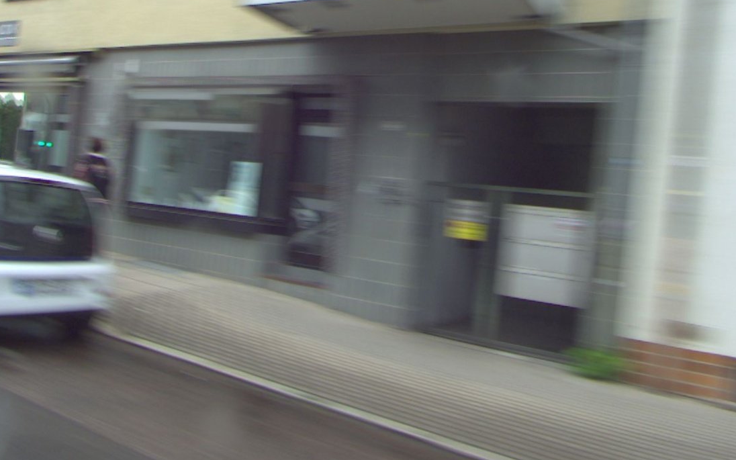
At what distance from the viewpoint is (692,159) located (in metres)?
6.45

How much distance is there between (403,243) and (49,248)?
4.07 m

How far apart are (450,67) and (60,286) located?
16.2ft

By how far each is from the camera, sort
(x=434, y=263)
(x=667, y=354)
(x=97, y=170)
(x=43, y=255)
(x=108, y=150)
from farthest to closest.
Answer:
(x=108, y=150), (x=97, y=170), (x=434, y=263), (x=667, y=354), (x=43, y=255)

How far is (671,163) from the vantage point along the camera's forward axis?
6.65 metres

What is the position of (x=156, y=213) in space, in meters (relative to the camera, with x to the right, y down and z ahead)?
(-3.25, -0.24, 10.08)

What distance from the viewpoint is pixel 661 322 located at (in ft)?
21.9

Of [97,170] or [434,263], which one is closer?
[434,263]

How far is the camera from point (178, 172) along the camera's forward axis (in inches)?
457

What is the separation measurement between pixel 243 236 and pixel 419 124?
3040mm

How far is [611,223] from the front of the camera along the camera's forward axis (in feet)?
22.8

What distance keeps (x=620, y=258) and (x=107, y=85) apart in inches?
336

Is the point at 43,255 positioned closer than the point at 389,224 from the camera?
Yes

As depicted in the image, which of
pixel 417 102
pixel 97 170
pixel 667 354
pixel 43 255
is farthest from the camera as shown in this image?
pixel 97 170

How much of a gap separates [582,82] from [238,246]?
5062mm

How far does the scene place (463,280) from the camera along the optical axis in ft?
32.6

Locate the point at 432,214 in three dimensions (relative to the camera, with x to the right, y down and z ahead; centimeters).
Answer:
(85, -20, 875)

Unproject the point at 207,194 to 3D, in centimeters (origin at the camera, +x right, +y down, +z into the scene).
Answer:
(-299, -64, 1222)

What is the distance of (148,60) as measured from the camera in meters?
10.5

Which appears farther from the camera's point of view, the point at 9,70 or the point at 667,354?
the point at 9,70

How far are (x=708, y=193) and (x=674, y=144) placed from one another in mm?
561

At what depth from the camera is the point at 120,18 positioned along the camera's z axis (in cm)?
1080

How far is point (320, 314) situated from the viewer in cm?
825
